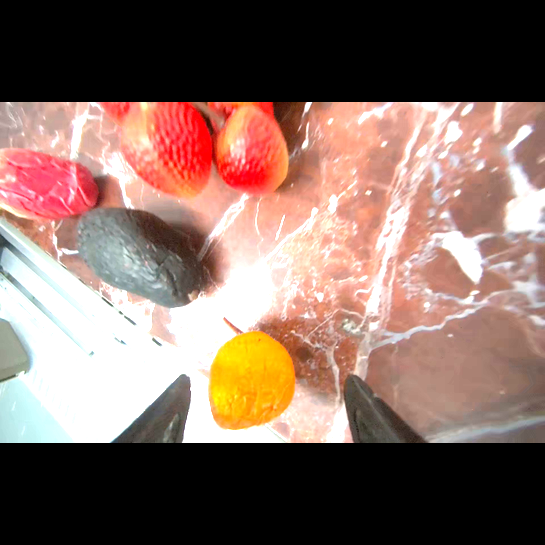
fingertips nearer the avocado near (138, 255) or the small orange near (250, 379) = The small orange.
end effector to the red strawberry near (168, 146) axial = 1 inch.
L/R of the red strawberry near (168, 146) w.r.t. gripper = Left.
